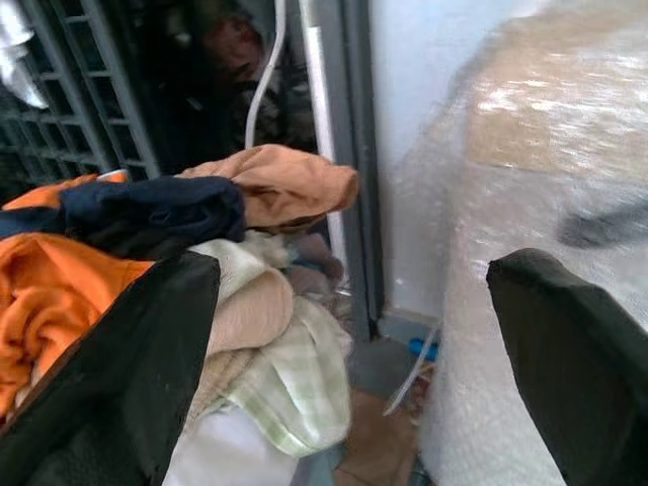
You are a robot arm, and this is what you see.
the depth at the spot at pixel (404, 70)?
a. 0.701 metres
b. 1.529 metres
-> a.
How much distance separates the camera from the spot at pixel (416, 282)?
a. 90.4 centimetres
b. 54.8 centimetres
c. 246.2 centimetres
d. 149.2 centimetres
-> a.
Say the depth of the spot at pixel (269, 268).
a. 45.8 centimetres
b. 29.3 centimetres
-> b.
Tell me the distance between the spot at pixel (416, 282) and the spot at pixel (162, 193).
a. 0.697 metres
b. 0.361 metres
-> a.
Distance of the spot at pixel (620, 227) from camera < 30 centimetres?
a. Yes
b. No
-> a.
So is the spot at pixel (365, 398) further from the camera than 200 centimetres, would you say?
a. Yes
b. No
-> b.
